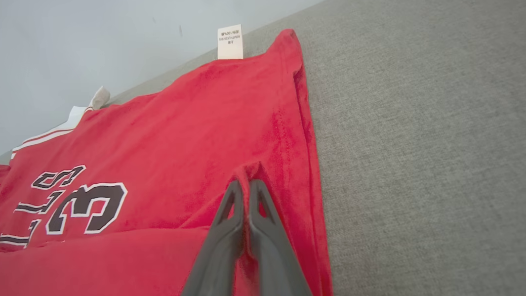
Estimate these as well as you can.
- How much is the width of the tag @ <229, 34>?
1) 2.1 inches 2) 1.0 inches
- 2)
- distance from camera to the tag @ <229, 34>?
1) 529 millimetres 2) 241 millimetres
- 2)
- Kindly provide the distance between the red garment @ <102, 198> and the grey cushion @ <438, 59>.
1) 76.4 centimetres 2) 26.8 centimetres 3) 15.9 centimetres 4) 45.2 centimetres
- 2)
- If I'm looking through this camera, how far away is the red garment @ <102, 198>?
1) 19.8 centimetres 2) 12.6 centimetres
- 1)
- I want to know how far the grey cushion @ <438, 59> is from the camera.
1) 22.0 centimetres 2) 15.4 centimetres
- 2)
